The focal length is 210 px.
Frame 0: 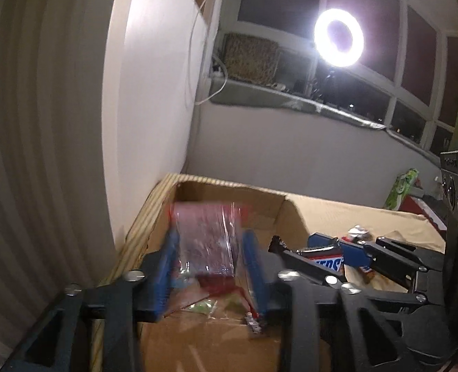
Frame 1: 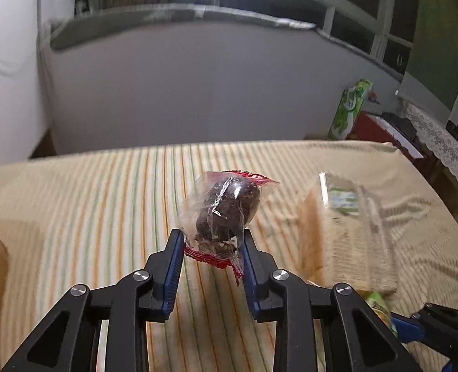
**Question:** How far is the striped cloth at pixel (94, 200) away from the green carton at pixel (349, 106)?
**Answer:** 92.7 centimetres.

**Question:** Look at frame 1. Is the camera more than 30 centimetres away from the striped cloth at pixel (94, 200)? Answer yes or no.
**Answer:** No.

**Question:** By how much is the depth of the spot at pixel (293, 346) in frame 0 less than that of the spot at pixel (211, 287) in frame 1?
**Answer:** 8.8 centimetres.

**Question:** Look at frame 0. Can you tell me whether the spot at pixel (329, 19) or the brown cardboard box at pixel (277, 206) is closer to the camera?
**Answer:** The brown cardboard box at pixel (277, 206).

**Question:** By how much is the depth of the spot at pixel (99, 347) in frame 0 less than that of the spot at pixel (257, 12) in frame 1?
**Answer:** 90.1 centimetres.

